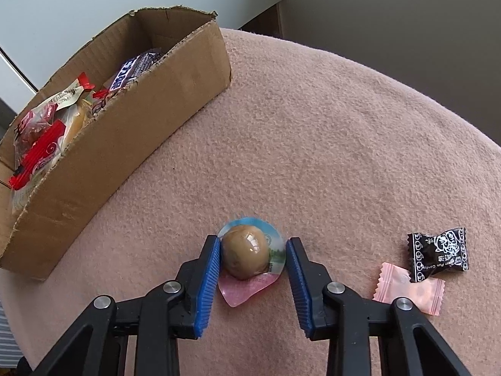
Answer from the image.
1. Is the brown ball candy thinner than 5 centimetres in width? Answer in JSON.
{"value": true}
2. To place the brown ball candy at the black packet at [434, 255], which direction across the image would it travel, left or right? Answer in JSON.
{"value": "right"}
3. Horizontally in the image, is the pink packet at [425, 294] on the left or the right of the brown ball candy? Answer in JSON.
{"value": "right"}
